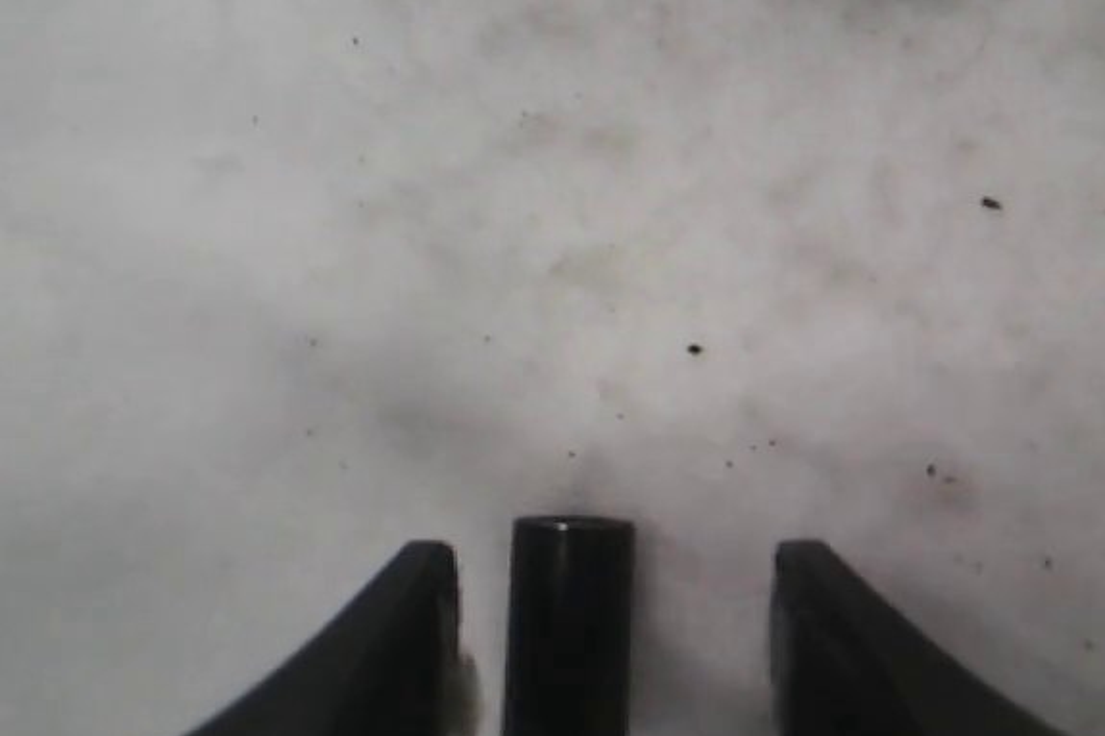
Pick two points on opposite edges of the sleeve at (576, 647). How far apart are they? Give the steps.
Physical size ≈ 1.7 cm
Opposite edges: (506, 643), (628, 650)
Size in the image = √((628 - 506)² + (650 - 643)²) = 122 px
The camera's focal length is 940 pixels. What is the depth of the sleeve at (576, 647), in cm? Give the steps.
Depth = focal length · physical size / size in the image = 940 · 1.7 / 122 = 13.1 cm
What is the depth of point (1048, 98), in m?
0.142
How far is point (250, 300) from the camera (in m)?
0.161
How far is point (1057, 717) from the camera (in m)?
0.130
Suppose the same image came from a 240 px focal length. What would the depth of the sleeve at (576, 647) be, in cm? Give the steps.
Depth = focal length · physical size / size in the image = 240 · 1.7 / 122 = 3.3 cm
